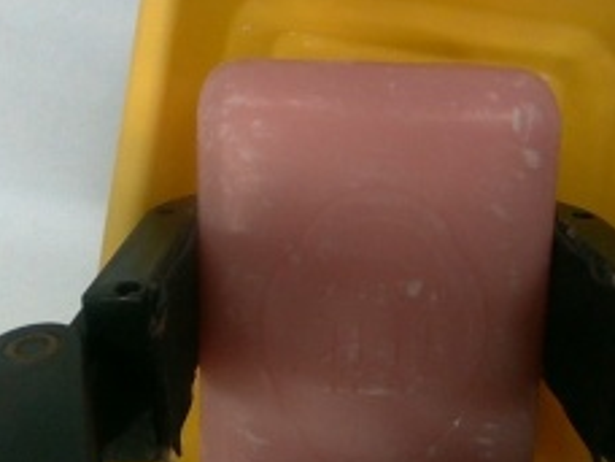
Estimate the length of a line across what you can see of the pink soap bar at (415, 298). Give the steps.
Physical span ≈ 4.4 cm
Opposite edges: (203, 298), (543, 298)
Apparent span = 543 − 203 = 340 px
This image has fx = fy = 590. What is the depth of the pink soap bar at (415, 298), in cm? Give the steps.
Depth = focal length × physical span / apparent span = 590 × 4.4 / 340 = 7.6 cm
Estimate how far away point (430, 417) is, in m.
0.075
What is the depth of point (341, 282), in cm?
7.3
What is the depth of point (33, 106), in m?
0.135
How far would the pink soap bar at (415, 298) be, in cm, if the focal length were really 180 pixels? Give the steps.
Depth = focal length × physical span / apparent span = 180 × 4.4 / 340 = 2.3 cm
